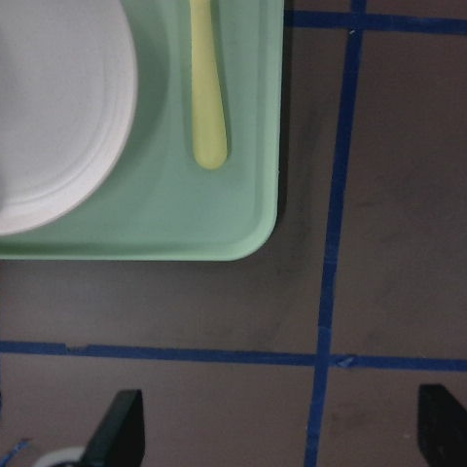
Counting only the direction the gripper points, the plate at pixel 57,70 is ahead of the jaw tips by fourteen centimetres.
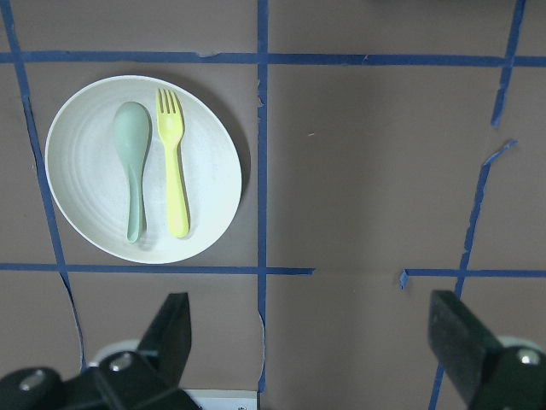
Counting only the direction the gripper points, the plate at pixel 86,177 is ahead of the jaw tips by twenty-seven centimetres.
